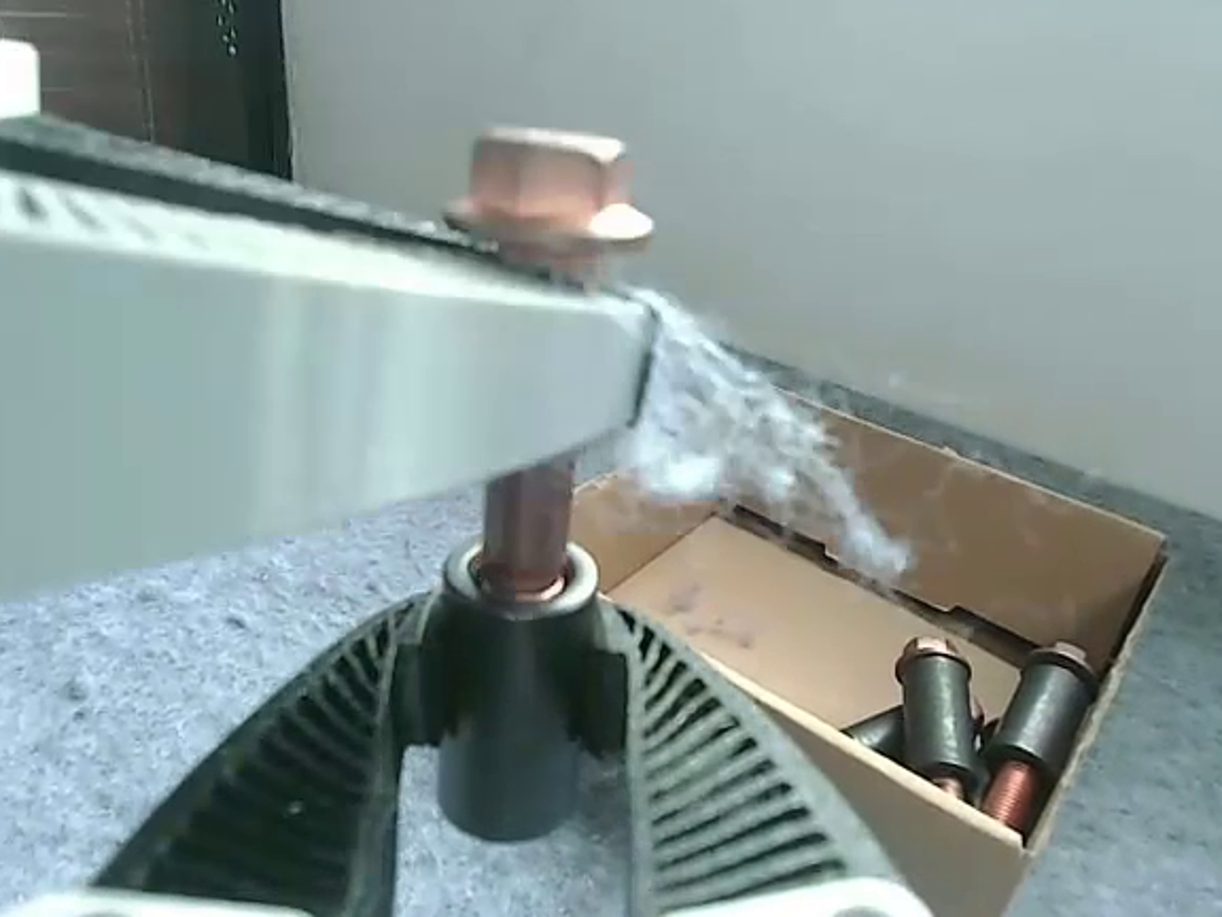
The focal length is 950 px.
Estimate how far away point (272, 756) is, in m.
0.091
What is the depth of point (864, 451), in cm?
35.2
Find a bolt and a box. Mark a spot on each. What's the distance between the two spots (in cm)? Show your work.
Bolt: pixel (934, 676), depth ~ 26.5 cm
Box: pixel (1023, 565), depth ~ 32.3 cm
Difference across the image ~ 5.7 cm
Depth difference = 32.3 - 26.5 = 5.8 cm
Straight-line distance = sqrt(difference across the image**2 + depth difference**2) = sqrt(5.7**2 + 5.8**2) = 8.1 cm
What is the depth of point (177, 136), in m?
0.693
